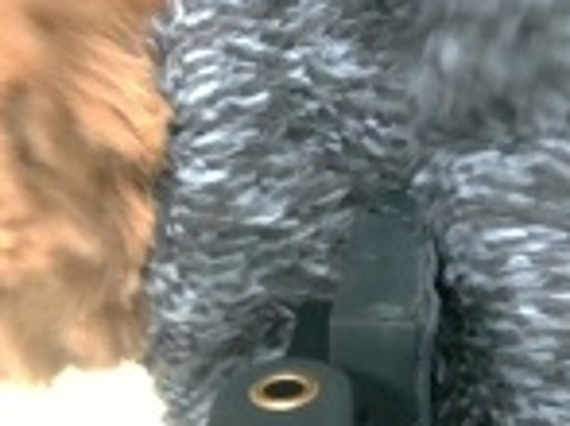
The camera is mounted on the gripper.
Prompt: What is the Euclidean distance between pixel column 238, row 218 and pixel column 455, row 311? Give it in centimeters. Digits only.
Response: 3.2

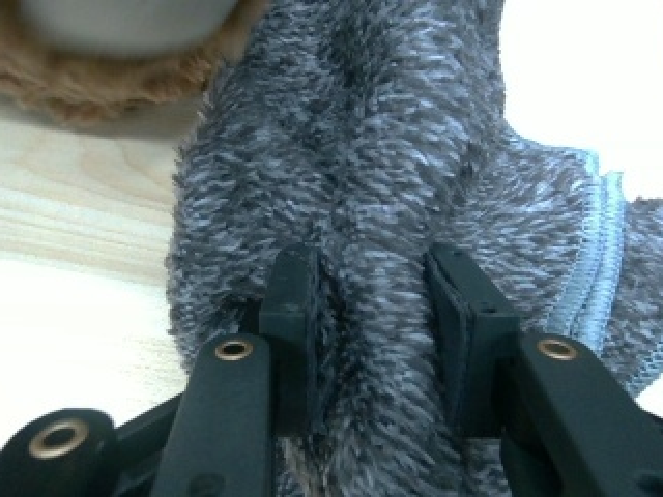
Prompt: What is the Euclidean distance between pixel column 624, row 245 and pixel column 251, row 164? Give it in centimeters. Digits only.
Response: 9.2

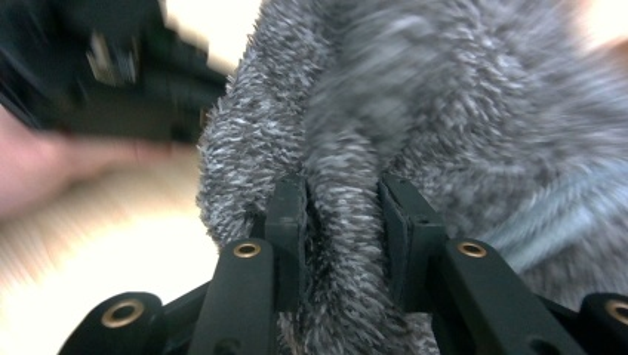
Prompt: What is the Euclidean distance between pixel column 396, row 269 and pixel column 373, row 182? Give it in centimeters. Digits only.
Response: 2.9

